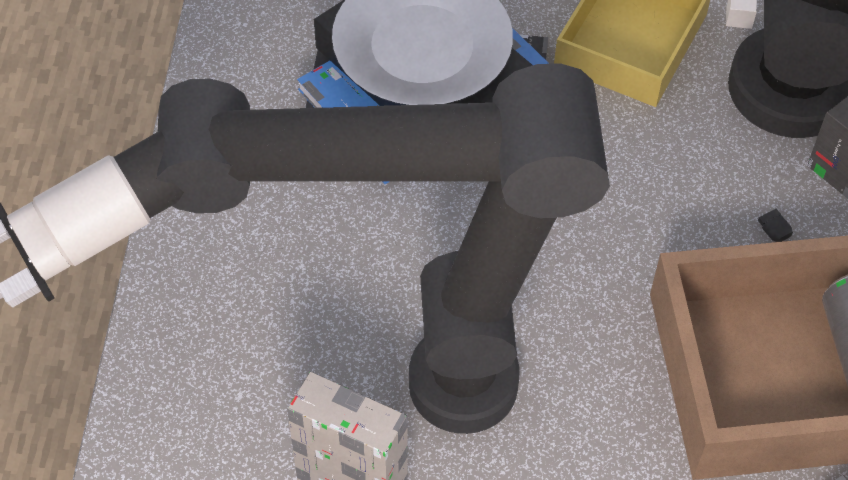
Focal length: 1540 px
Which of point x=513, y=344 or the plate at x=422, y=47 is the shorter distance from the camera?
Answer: Point x=513, y=344.
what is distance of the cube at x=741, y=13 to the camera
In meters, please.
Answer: Estimated at 1.69 m.
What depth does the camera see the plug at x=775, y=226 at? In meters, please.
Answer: I'd estimate 1.55 m.
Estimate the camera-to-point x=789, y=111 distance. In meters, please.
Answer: Somewhere near 1.60 m.
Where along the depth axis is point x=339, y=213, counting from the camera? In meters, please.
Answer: I'd estimate 1.57 m.
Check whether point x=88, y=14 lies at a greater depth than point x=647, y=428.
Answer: yes
